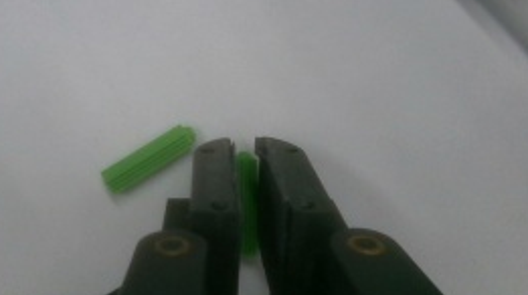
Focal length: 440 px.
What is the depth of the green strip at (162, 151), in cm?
11.1
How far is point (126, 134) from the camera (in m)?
0.12
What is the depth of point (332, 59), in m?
0.12
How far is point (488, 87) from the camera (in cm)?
11.5
